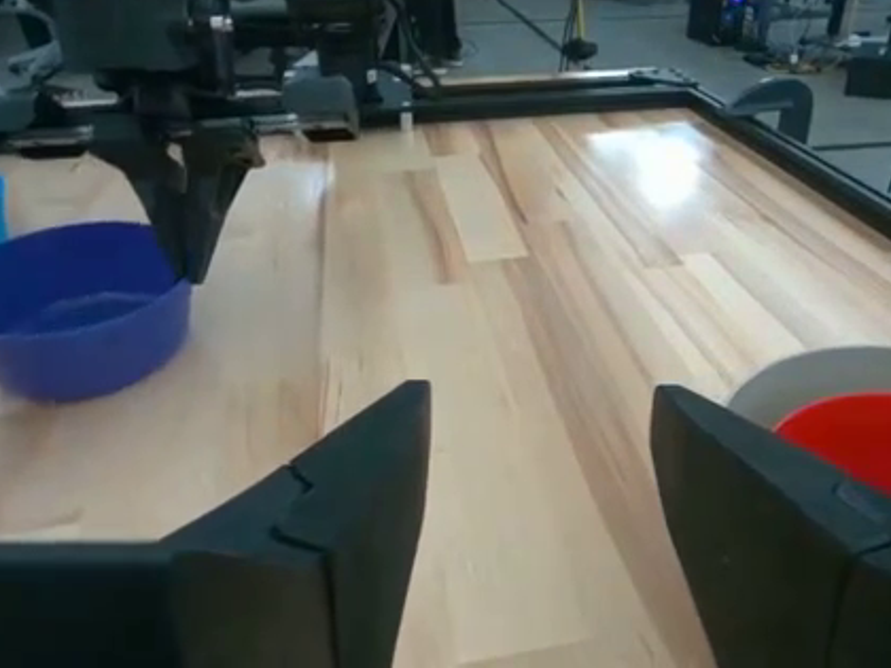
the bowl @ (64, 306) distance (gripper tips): 394 millimeters.
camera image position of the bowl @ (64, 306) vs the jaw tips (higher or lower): Higher.
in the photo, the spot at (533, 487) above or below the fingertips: Below.
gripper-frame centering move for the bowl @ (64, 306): Left by 263 millimeters and down by 96 millimeters.
